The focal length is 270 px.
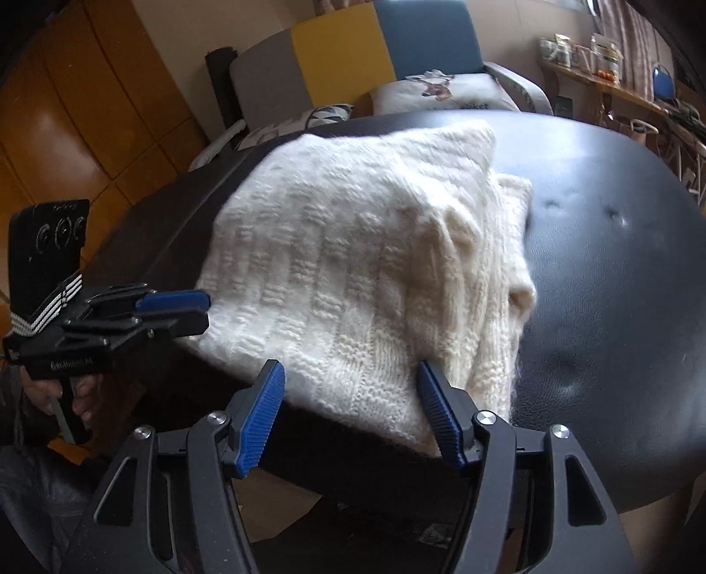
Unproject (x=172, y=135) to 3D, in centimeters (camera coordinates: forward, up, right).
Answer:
(121.0, 99.2, -109.3)

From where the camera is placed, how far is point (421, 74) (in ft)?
2.435

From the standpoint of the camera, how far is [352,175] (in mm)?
166

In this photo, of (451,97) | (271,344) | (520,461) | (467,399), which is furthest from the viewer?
(451,97)

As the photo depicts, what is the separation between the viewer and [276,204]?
183 mm

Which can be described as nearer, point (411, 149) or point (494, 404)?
point (494, 404)

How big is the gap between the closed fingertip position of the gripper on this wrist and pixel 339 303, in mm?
37

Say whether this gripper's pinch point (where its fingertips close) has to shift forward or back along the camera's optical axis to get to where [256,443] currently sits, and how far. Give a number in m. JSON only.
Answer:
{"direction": "back", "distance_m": 0.051}

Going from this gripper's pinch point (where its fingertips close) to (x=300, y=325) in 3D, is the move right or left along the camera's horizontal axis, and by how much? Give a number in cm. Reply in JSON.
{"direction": "left", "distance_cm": 2.7}

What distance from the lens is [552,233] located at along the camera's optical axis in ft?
0.605

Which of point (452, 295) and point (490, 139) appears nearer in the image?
point (452, 295)

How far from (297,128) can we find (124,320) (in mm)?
956

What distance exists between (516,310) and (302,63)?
1.262 meters

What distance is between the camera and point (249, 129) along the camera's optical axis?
1132 mm

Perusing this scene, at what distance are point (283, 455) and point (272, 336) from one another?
84mm

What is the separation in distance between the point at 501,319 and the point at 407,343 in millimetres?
57

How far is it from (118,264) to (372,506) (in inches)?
30.44

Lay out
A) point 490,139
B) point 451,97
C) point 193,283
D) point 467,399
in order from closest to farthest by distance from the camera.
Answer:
point 467,399 < point 490,139 < point 193,283 < point 451,97

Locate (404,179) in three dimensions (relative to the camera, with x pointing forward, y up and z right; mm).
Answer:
(148, 68, 34)

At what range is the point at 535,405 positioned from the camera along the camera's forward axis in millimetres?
123

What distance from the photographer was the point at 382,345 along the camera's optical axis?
0.129m

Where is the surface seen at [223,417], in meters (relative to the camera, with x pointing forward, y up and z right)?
(0.076, -0.041, -0.041)

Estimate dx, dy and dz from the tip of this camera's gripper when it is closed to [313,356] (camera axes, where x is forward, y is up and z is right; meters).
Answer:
(0.005, 0.005, -0.019)

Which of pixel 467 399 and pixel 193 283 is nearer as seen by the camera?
pixel 467 399

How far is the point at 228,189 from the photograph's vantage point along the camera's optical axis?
463 millimetres

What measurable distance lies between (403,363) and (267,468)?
0.121 meters

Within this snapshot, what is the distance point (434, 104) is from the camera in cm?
69.7
